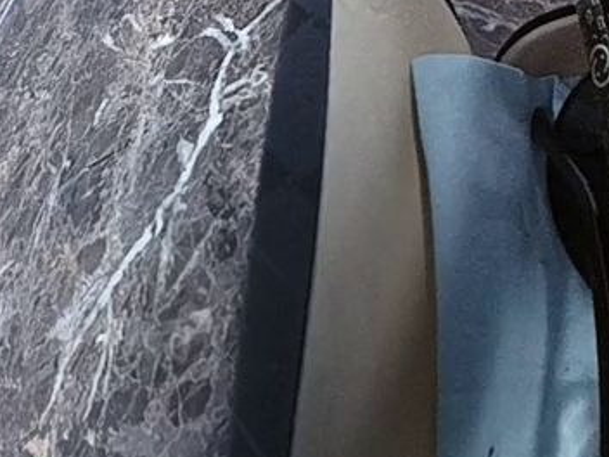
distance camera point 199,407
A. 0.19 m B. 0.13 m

A

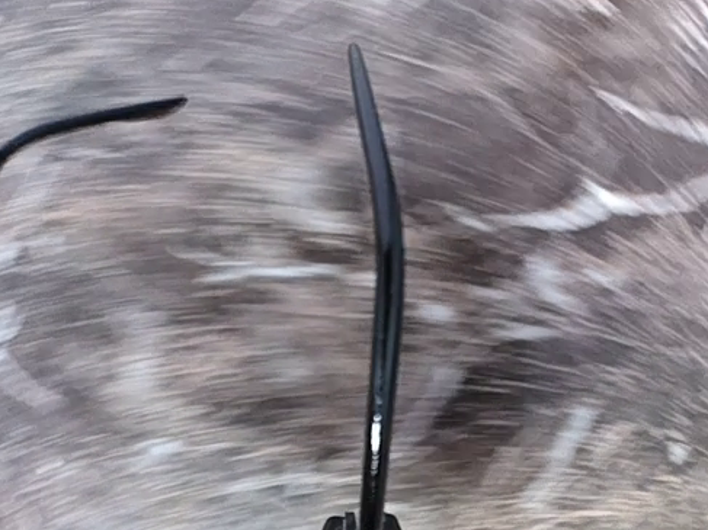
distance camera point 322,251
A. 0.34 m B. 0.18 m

B

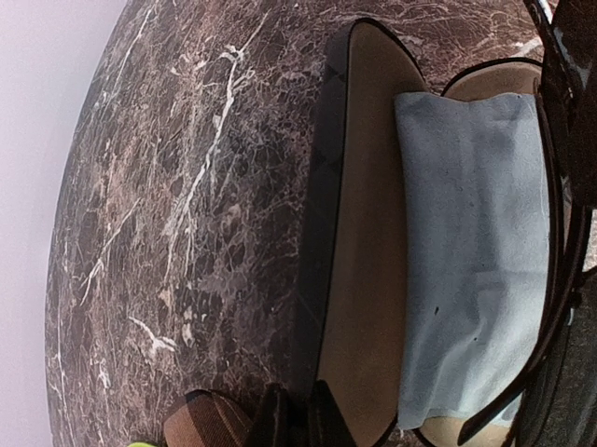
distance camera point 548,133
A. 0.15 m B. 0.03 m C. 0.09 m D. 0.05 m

C

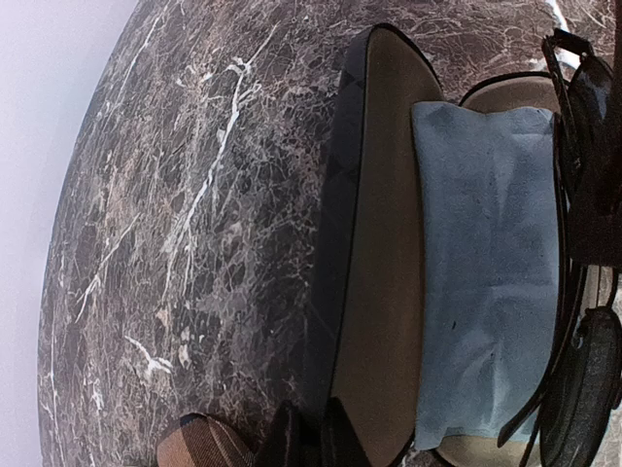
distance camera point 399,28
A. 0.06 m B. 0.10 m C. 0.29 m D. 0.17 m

D

